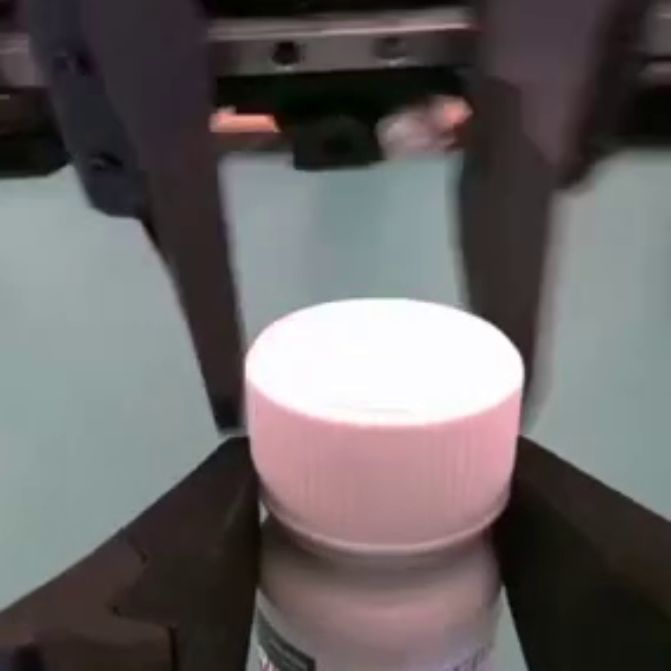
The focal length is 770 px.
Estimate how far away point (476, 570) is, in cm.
9.1
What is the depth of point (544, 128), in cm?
10.3
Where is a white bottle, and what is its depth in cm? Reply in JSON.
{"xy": [383, 376], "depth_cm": 8.5}
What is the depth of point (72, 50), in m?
0.13
